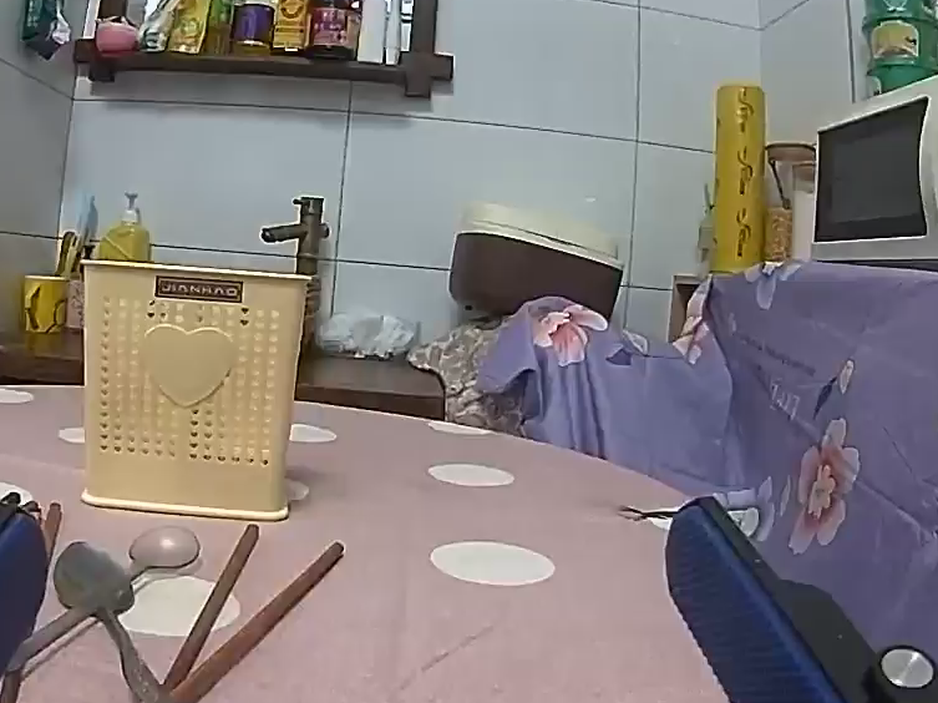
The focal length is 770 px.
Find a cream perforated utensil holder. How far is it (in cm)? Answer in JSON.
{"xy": [191, 357], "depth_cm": 46.1}
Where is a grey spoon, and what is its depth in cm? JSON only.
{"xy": [94, 582], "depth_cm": 32.7}
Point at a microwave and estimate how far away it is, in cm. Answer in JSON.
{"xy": [897, 160], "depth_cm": 86.1}
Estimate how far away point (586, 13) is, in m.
1.506
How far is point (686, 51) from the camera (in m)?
1.497
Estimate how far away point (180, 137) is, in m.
1.543
